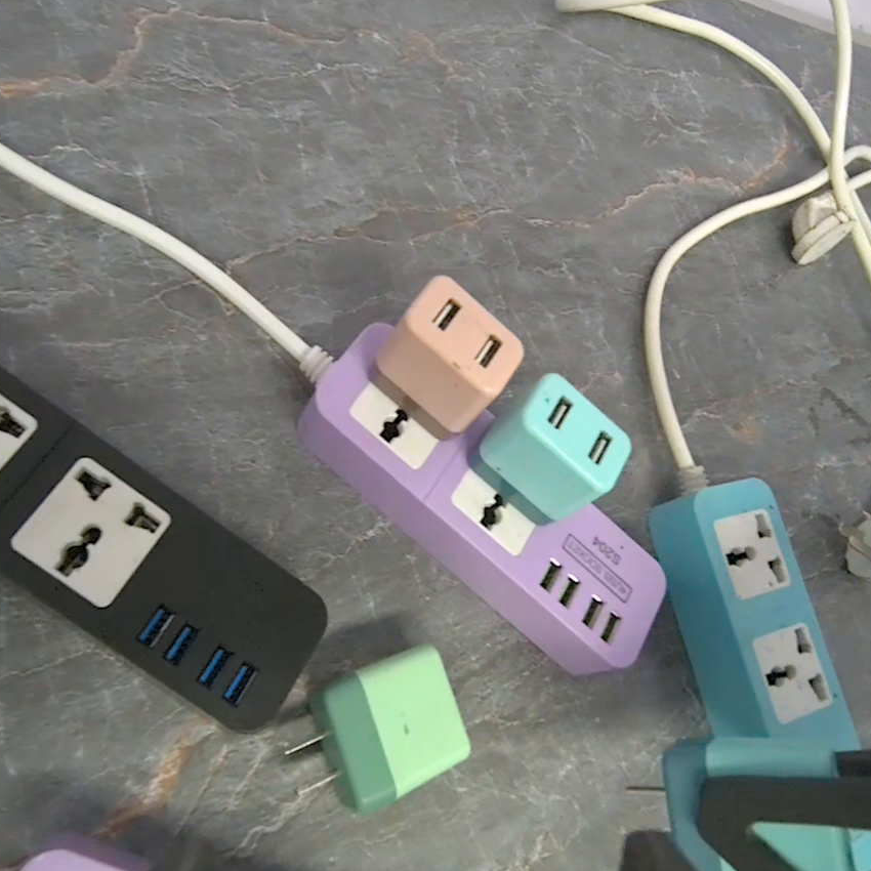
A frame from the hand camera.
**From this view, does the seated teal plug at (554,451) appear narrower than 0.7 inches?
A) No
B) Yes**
A

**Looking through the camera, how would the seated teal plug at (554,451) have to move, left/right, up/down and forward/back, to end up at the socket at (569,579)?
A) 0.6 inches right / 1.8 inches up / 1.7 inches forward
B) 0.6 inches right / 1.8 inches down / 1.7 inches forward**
B

